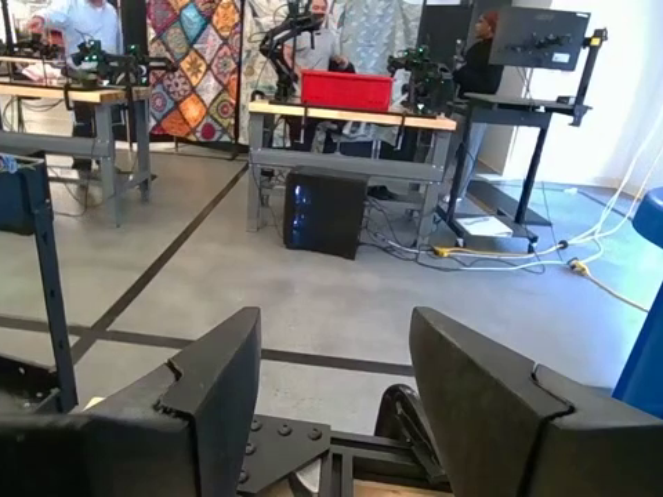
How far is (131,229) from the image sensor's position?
9.265ft

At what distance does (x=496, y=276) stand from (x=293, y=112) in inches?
61.68

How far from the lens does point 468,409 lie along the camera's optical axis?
7.9 cm

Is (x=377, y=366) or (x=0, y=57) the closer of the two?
(x=377, y=366)

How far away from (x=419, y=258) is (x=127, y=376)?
6.237 feet

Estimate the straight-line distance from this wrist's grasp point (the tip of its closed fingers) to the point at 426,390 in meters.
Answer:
0.025

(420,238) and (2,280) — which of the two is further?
(420,238)

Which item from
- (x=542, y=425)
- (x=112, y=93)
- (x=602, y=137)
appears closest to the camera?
(x=542, y=425)

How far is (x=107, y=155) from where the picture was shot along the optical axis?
8.675ft

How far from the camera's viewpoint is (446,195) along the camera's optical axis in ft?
11.606

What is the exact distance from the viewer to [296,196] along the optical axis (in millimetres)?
2707

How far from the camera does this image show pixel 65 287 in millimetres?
2074

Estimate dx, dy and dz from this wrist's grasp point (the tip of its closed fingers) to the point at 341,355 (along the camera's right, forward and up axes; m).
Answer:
(0.038, 1.745, -0.423)

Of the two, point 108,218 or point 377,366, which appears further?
point 108,218

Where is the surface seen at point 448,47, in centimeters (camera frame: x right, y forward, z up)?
(80.2, 317.8, 139.5)

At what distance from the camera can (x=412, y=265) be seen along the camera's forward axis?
9.168 feet

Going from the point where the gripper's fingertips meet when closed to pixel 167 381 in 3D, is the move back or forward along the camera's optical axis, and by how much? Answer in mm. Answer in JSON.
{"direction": "back", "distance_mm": 44}

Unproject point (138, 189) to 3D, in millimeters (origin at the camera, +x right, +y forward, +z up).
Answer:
(-1613, 3610, 491)

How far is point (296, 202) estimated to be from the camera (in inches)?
107.16

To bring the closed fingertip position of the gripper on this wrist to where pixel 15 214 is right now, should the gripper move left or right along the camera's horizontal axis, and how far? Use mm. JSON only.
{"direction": "left", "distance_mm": 660}

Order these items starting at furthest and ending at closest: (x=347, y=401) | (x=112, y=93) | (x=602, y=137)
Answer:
1. (x=602, y=137)
2. (x=112, y=93)
3. (x=347, y=401)

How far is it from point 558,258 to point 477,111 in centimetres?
113.4

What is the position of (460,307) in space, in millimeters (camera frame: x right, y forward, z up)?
(661, 2366, -304)

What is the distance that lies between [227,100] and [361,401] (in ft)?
14.149

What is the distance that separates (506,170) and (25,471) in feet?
16.732

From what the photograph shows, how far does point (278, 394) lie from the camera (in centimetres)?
159.1

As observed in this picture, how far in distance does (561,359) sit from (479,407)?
2229 mm
